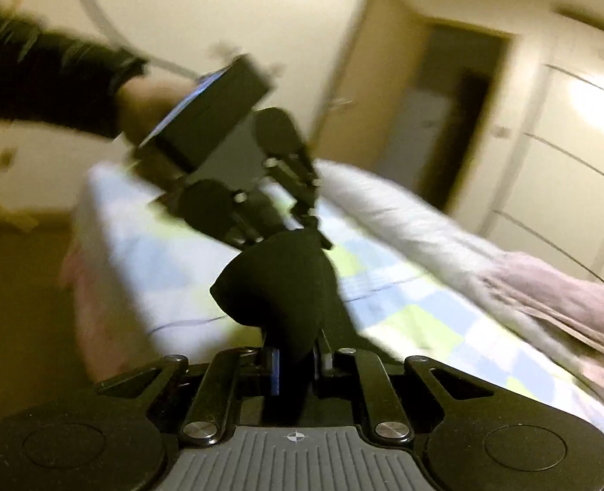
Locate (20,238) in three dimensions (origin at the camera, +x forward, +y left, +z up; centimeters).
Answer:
(132.4, 154.8, 4.8)

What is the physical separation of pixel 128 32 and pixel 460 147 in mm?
2186

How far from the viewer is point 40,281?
1.154 m

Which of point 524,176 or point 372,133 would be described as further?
point 372,133

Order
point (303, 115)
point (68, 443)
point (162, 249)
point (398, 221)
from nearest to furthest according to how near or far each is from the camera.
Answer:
1. point (68, 443)
2. point (162, 249)
3. point (398, 221)
4. point (303, 115)

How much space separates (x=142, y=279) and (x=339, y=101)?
1.950 metres

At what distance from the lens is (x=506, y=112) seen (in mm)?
1581

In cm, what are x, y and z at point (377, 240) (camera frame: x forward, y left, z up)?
(103.7, -24.0, 1.6)

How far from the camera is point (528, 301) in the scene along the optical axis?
2.440ft

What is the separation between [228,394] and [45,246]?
6.121 feet

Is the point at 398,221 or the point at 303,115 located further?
the point at 303,115

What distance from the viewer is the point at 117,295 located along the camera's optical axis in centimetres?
44.6

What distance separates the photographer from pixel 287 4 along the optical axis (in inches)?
60.68

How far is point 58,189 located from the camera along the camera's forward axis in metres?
1.451

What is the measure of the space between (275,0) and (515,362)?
6.516ft

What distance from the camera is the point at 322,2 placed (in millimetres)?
1632

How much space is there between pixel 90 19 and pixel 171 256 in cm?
146.8

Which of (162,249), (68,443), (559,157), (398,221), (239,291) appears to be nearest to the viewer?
(68,443)

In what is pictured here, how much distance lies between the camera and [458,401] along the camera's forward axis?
0.217 feet

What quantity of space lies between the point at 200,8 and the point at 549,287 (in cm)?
190.5

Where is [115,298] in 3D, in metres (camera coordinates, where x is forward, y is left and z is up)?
(0.451, 0.290, -0.082)

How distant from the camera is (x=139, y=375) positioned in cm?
7.9

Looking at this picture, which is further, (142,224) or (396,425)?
(142,224)
